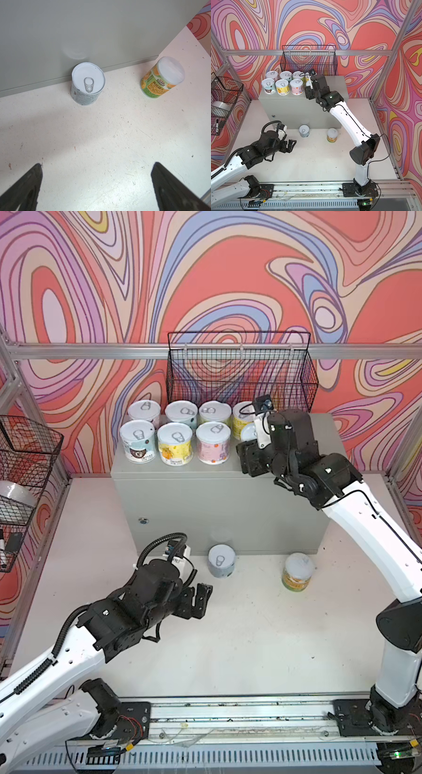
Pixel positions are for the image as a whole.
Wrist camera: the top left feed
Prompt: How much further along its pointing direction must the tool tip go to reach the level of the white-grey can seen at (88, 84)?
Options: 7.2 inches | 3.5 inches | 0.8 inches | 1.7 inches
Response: 7.2 inches

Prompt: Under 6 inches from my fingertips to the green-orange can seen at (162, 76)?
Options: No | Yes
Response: No

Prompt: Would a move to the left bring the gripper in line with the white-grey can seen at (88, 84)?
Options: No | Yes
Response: Yes

